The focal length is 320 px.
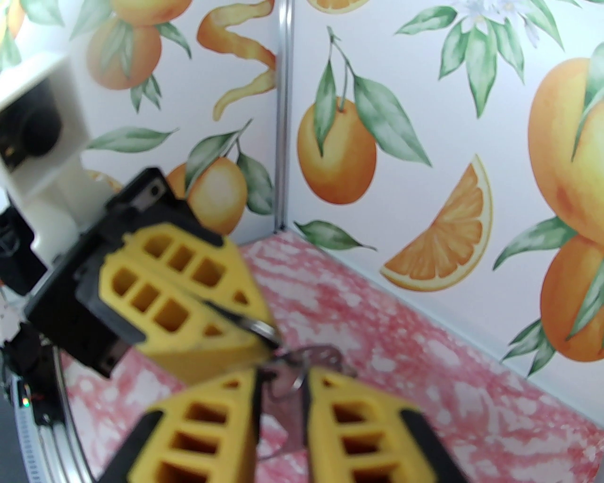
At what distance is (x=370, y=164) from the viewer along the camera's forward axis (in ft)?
2.241

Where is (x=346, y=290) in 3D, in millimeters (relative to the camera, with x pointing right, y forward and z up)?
(144, 703, -142)

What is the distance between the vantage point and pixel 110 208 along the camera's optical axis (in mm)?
133

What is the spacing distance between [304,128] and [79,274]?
0.789 m

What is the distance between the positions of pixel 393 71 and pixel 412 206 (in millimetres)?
287

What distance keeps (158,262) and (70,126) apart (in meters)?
0.062

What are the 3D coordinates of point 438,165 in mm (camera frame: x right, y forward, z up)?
(300, 546, 120)

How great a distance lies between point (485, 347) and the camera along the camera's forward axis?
521mm

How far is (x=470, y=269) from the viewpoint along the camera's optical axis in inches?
21.06

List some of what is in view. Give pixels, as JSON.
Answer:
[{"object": "silvery key", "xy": [299, 384]}]

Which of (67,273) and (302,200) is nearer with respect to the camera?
(67,273)

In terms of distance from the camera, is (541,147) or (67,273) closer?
(67,273)

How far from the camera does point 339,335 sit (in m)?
0.577

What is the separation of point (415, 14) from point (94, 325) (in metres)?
0.675

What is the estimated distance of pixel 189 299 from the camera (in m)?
0.094

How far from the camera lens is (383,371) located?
0.494 meters

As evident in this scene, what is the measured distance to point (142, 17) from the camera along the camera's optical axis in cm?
52.6

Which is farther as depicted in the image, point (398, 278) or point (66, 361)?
point (398, 278)
